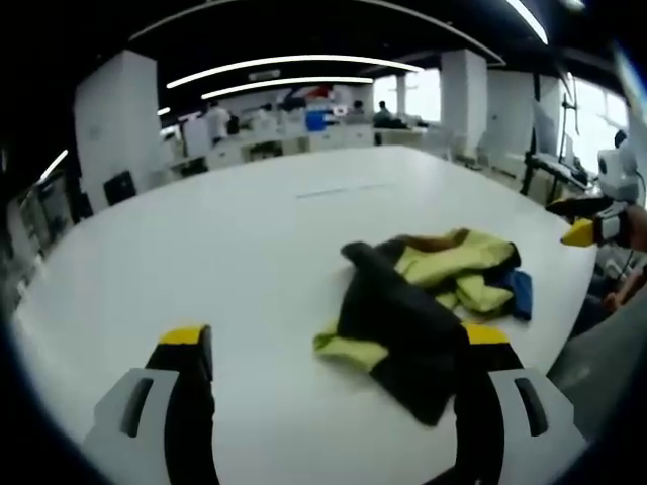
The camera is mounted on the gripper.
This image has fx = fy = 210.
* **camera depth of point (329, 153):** 101.2 centimetres
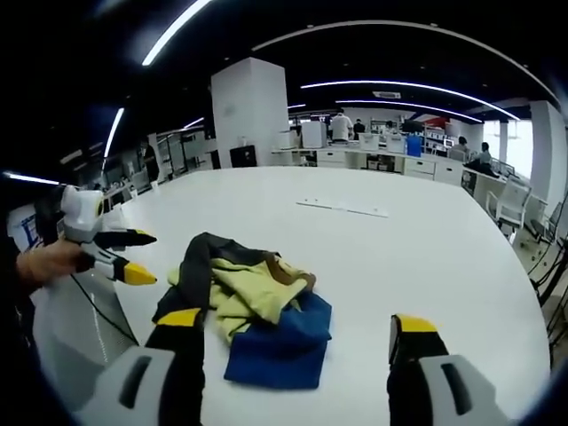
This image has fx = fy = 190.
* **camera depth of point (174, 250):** 41.2 centimetres
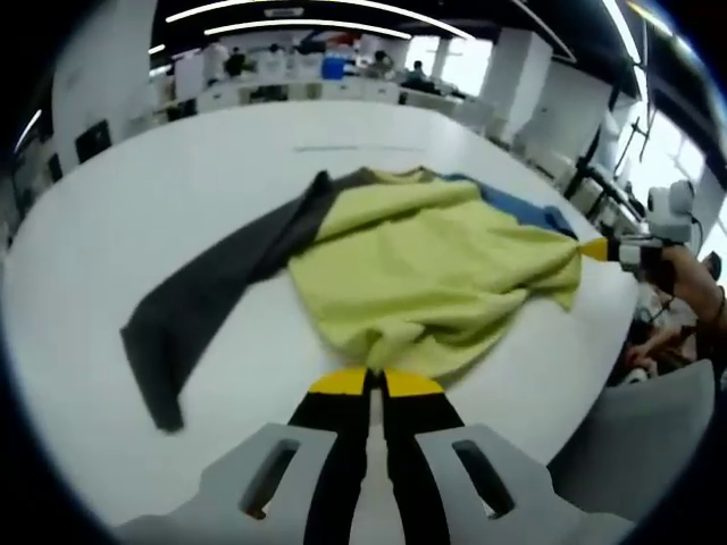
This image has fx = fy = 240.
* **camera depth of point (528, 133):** 304.1 centimetres
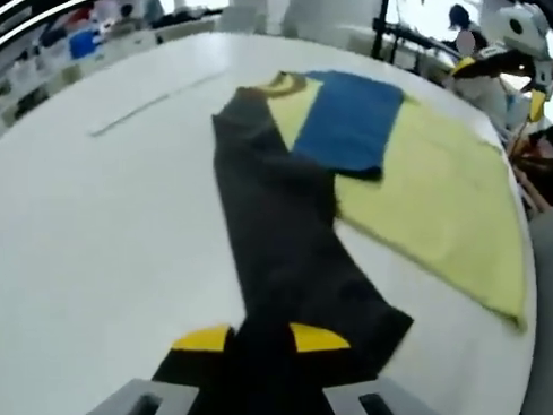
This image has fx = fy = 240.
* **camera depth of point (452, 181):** 21.6 centimetres
